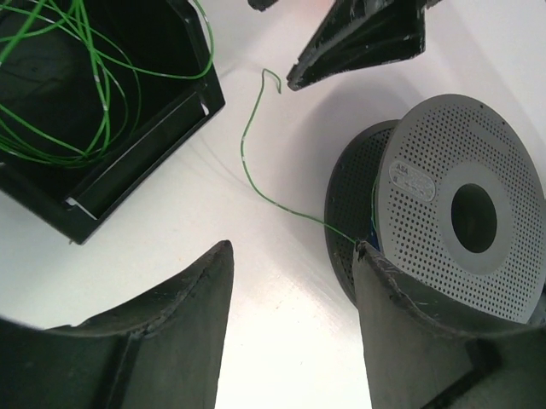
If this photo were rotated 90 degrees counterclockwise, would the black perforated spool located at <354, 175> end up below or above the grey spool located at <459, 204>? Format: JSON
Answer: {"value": "below"}
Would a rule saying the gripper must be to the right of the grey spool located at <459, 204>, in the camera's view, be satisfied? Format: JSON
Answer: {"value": "no"}
